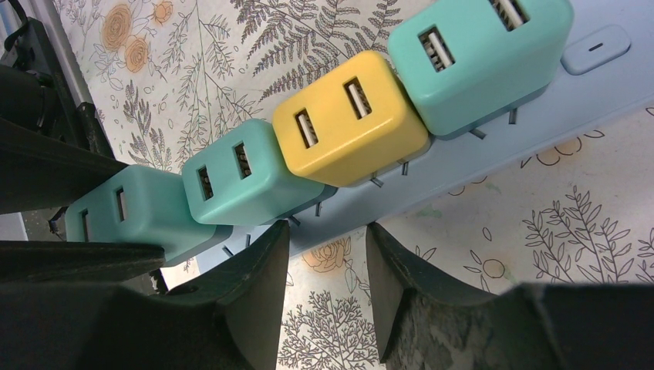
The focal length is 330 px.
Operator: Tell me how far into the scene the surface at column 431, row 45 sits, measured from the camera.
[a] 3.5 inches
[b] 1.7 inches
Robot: a
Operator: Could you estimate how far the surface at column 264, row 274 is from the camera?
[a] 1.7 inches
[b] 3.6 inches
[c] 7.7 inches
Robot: b
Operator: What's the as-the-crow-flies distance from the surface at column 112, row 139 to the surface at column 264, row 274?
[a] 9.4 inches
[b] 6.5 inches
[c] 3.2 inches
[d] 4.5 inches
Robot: a
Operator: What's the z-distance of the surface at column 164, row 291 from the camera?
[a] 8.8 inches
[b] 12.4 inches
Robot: a
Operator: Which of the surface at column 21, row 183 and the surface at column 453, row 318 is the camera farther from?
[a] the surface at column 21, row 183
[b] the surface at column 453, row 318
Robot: a
